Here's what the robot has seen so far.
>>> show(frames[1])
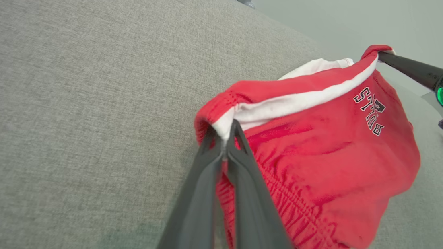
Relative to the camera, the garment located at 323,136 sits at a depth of 19.8 centimeters.
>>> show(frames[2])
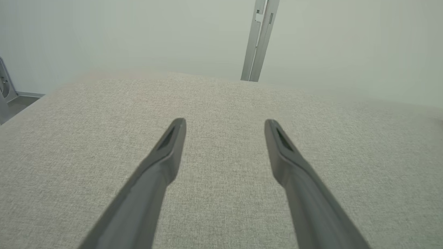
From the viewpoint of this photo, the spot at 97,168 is 21.4 centimeters away.
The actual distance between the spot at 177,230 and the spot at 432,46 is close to 106.3 centimeters.
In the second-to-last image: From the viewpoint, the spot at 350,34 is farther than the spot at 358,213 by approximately 45.7 centimeters.
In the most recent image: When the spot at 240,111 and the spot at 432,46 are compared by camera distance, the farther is the spot at 432,46.
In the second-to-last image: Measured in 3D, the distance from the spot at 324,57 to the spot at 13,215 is 36.6 centimeters.
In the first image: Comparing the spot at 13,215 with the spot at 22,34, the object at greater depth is the spot at 22,34.
